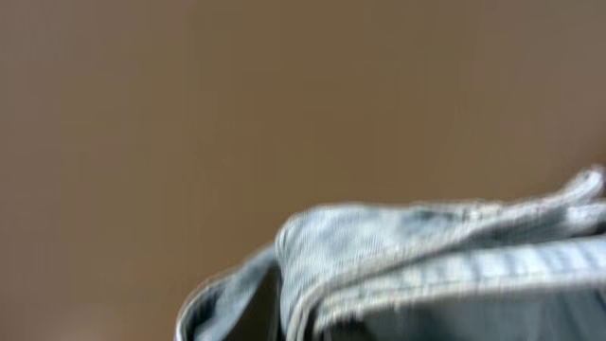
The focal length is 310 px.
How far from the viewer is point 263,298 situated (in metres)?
0.07

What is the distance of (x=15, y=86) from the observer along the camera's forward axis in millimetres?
308

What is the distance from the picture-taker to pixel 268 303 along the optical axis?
0.226ft

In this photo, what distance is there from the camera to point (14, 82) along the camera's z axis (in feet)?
1.01

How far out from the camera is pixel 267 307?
0.07 metres

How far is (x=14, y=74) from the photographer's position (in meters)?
0.31
